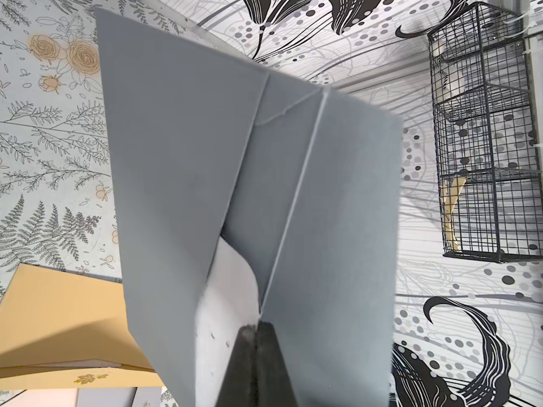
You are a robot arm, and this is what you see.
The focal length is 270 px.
Distance from the jaw tips to the grey envelope at column 195, row 155 along the approach axis? Answer in m.
=> 0.033
tell me up or down in the wrist image to point at the grey envelope at column 195, row 155
=> up
sideways move needed to align with the grey envelope at column 195, row 155? Answer in m. Count right as positive.
=> -0.021
